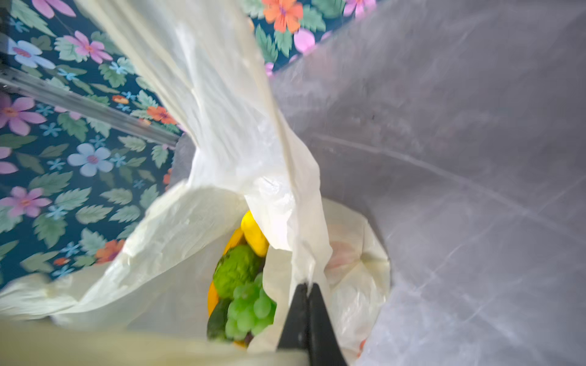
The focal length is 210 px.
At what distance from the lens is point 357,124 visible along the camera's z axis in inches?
12.05

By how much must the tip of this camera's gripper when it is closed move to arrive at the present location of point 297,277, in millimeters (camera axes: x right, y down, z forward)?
(-3, -5, 6)

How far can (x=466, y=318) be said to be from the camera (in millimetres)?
189

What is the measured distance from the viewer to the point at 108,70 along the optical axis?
0.491 m

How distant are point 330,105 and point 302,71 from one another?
0.120 m

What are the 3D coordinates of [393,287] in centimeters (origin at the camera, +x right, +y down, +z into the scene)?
(10.2, 11.3, 22.8)

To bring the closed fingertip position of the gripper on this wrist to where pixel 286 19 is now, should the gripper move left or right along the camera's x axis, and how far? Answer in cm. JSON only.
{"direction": "left", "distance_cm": 2.9}

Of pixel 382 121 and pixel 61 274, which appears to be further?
pixel 61 274

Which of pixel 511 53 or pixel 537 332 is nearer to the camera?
pixel 537 332

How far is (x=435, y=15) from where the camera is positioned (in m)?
0.276

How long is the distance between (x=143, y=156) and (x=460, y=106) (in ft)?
2.758

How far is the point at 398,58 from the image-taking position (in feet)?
0.962

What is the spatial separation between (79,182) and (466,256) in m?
0.854

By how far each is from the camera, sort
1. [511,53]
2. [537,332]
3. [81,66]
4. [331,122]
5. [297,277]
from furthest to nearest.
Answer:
[81,66] > [331,122] > [511,53] > [537,332] > [297,277]

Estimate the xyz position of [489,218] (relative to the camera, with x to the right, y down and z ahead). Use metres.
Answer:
(0.178, 0.036, 0.196)

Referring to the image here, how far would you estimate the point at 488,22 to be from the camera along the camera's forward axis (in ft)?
0.775

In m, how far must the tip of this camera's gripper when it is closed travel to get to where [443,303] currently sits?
0.184

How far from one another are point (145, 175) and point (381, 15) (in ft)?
2.542

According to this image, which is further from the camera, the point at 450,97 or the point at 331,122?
the point at 331,122

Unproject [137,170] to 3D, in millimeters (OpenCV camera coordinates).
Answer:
(-537, -23, 666)

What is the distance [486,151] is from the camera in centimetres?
20.9

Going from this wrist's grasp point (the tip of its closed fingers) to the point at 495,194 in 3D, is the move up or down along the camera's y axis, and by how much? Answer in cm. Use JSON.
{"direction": "up", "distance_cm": 3.6}

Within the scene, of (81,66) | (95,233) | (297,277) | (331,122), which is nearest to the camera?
(297,277)

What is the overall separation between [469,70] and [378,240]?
21.2cm

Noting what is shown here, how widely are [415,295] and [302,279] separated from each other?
17.9 centimetres

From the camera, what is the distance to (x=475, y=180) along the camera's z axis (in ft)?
0.684

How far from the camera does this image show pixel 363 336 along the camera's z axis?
23.4 cm
